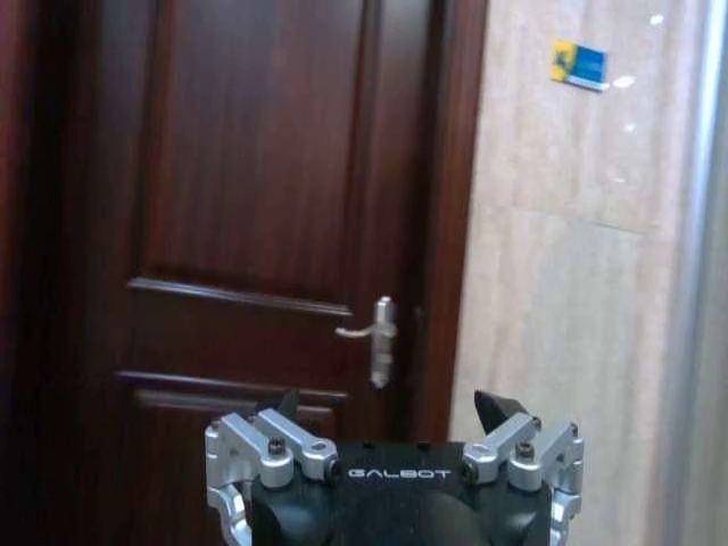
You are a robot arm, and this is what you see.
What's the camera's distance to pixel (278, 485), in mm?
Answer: 123 mm
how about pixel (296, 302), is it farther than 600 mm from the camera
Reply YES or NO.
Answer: YES
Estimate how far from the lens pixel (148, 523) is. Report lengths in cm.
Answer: 70.3 cm
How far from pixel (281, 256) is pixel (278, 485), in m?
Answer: 0.644 m
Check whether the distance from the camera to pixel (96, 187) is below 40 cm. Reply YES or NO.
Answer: NO
